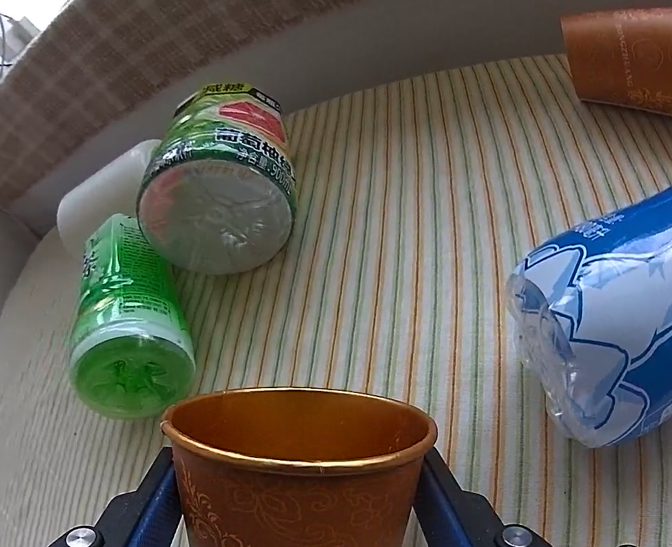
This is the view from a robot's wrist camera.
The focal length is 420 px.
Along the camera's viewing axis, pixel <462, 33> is 0.285 m out.
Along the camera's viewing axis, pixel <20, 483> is 0.227 m out.
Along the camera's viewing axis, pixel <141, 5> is 0.273 m out.
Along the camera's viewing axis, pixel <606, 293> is 0.087 m out.
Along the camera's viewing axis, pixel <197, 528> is 0.079 m out.
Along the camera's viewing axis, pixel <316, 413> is 0.129 m out.
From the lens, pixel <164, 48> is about 0.312 m away.
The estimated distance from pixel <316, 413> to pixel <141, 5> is 0.344 m.
